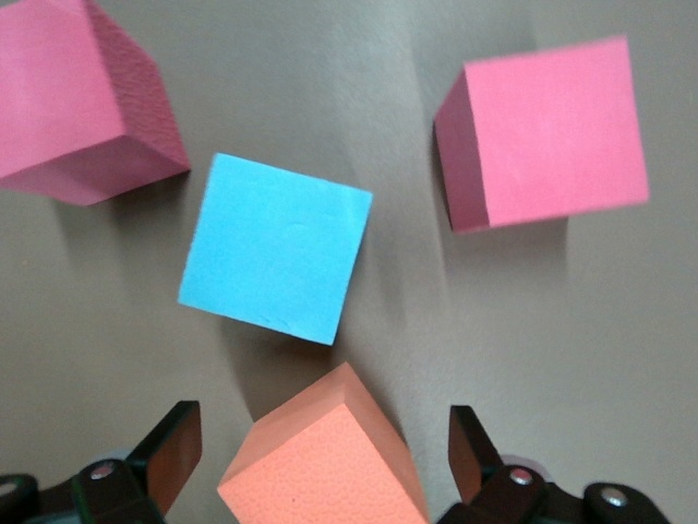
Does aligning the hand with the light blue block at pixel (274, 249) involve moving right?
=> Nope.
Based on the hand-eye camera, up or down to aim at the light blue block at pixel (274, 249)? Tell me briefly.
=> The gripper should go up.
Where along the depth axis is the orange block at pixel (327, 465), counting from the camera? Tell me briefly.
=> Close to 15.9 cm.
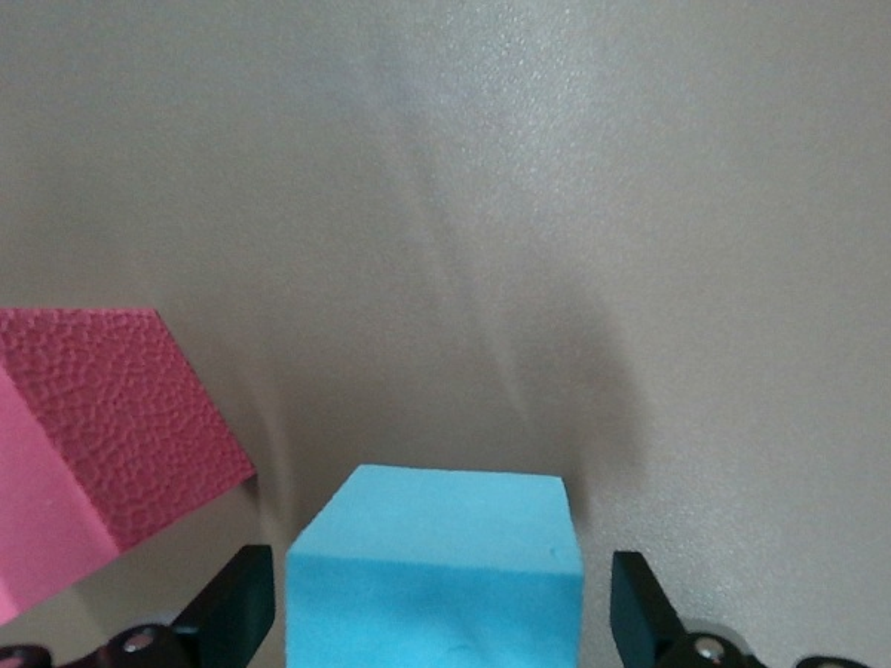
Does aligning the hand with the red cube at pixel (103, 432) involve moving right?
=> Nope.
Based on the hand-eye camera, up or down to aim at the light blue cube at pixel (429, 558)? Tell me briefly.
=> The gripper should go up.
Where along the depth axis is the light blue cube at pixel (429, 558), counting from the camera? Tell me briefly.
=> Close to 11.8 cm.
